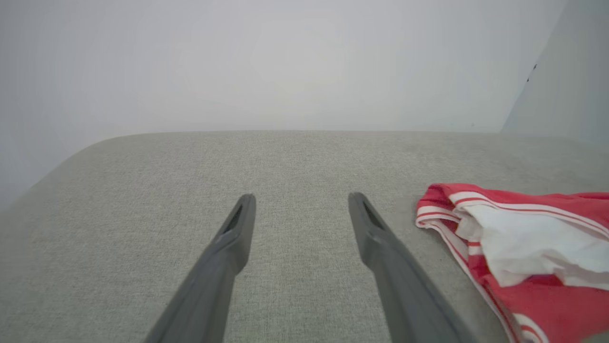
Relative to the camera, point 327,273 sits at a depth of 19.4 cm.
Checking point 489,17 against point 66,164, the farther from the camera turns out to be point 489,17.
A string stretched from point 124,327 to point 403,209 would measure 26.2 cm.
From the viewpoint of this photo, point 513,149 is 39.6 cm away.
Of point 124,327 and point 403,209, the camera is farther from point 403,209.
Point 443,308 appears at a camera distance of 5.5 cm.
